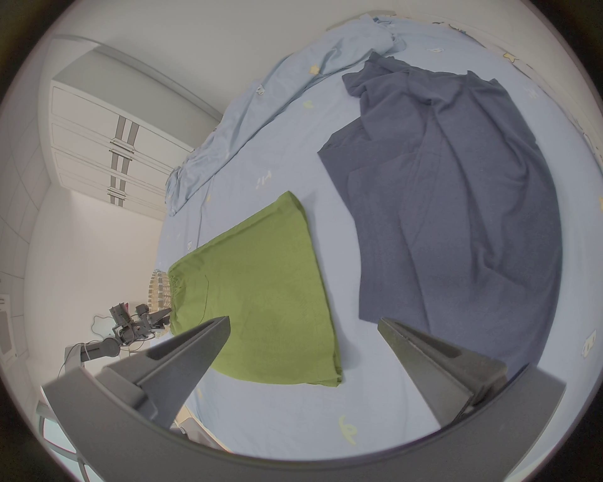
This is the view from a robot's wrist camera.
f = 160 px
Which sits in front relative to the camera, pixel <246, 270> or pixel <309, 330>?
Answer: pixel <309, 330>
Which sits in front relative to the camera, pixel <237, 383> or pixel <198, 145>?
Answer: pixel <237, 383>
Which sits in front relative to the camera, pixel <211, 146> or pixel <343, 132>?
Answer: pixel <343, 132>
